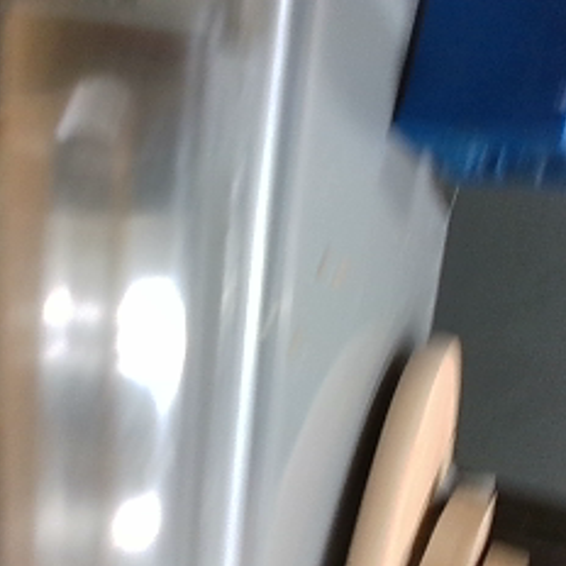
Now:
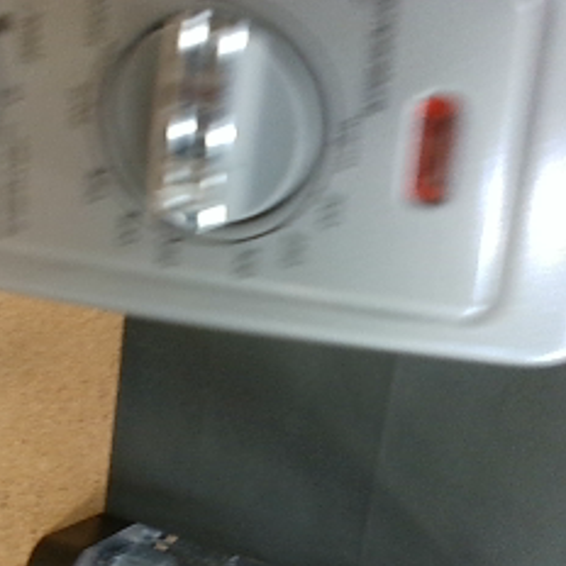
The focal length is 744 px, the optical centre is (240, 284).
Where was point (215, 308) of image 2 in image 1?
out of view
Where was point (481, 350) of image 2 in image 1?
out of view
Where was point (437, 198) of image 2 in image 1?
out of view
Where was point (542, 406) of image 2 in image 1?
out of view
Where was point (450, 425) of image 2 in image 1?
out of view
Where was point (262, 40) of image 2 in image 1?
out of view
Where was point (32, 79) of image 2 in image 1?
out of view
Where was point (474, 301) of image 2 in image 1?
out of view
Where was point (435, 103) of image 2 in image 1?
out of view
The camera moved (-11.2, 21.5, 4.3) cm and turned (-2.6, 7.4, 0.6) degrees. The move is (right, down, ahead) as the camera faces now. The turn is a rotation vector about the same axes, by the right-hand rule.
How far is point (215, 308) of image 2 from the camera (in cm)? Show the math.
Same point in image 1: out of view, so can't triangulate
Depth by eye ≈ 14.0 cm
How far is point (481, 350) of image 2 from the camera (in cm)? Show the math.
Same point in image 1: out of view, so can't triangulate
Depth by eye ≈ 13.9 cm
